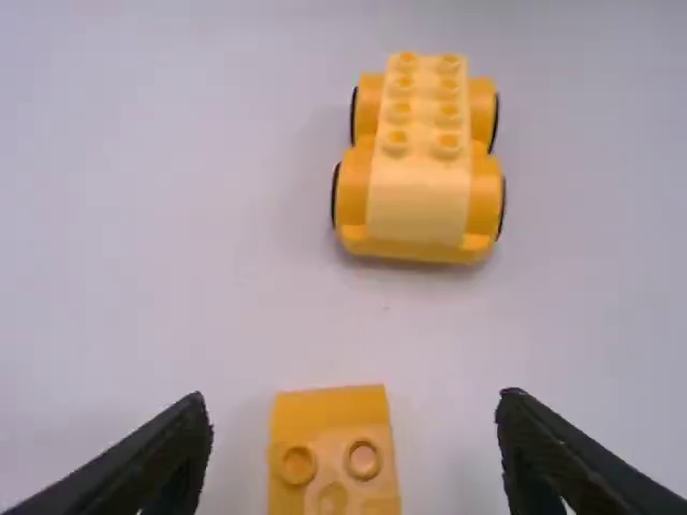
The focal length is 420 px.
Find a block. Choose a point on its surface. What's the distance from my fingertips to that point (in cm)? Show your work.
Where the fingertips would meet: at (354, 413), depth ≈ 9.5 cm
Block: at (334, 462), depth ≈ 10.4 cm
Ahead = object depth - fingertip depth = 10.4 - 9.5 = 0.9 cm
Right of the fingertips ≈ -0.5 cm
Down from the fingertips ≈ 1.6 cm
Straight-line distance = √(ahead² + right² + down²) = √(0.9² + (-0.5)² + 1.6²) = 1.9 cm
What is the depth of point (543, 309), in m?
0.150
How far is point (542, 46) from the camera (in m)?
0.244
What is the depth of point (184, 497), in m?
0.081
